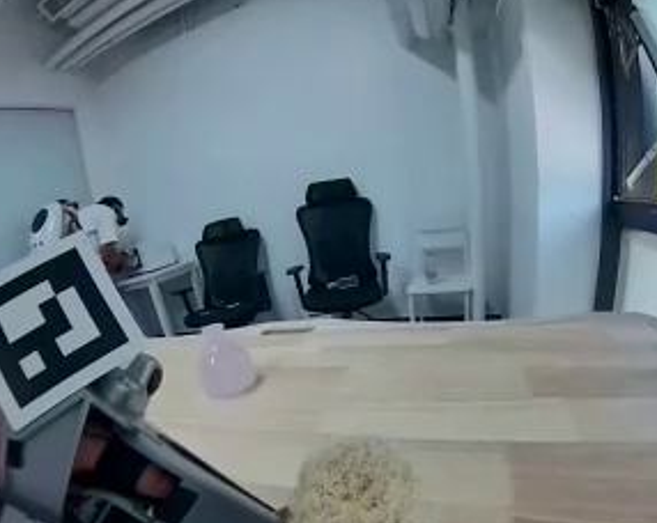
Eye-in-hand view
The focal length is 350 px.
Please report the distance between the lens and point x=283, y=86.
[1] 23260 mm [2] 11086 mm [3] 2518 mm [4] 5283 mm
[3]

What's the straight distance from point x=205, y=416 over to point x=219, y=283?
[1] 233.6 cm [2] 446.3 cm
[1]

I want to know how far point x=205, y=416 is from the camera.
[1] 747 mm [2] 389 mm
[2]

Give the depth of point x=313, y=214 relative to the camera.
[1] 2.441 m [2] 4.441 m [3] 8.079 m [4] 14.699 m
[1]

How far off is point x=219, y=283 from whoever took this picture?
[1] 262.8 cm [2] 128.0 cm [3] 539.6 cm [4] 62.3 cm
[1]

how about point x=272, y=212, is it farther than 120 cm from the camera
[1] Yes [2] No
[1]

